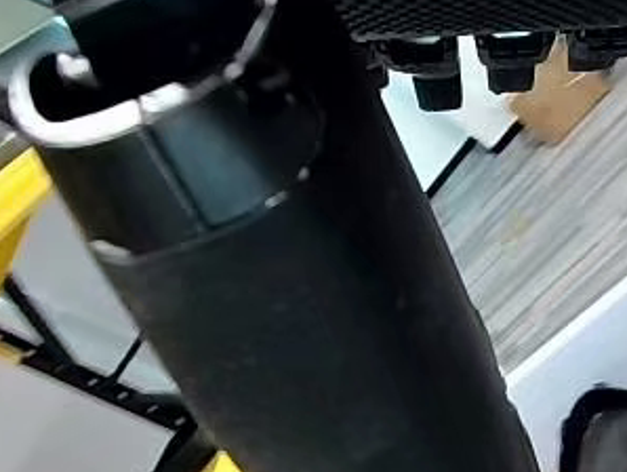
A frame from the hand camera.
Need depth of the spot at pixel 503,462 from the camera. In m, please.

0.086

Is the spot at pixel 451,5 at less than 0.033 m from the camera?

nope

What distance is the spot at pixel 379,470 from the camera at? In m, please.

0.077

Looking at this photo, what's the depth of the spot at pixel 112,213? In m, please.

0.069

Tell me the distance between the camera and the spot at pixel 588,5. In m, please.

0.066

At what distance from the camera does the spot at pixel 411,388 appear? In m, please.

0.075

